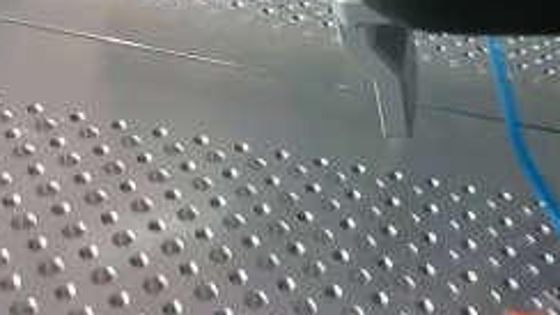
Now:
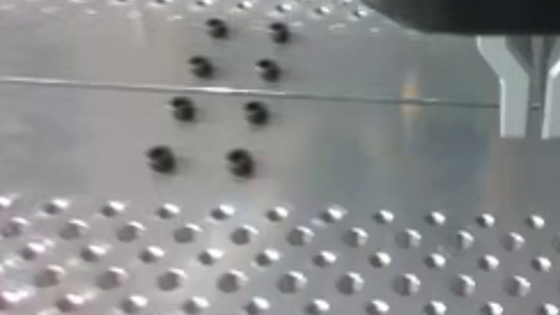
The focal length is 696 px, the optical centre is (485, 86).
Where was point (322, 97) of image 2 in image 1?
[2, 19]
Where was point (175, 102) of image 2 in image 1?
out of view
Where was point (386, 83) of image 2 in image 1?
[65, 19]
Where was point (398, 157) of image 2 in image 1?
[36, 67]
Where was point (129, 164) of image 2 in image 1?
out of view
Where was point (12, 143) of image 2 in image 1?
out of view
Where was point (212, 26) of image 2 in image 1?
out of view
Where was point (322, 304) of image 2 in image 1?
out of view
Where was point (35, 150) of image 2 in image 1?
out of view
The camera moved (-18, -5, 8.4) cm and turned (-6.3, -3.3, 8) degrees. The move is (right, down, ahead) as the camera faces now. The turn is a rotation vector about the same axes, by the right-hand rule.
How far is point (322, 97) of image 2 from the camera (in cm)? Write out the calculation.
In image 1: (2, 19)
Lens distortion: small
Corrected for the turn = (2, 19) rotated by (6.3, 3.3, -8) degrees = (45, 9)
Disparity in x = 45 - 322 = -277 px
Pixels from centre = 45 - 485 = -440 px
Depth = (focal length * move right - pixels from centre * move ahead) / disparity = (696 * (-18) - (-440) * 8.4) / (-277) = (-12528 - (-3696)) / (-277) = -8832 / (-277) = 31.9 cm
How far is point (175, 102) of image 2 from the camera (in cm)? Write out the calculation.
In image 1: out of view, so can't triangulate
Estimated depth: about 30.2 cm
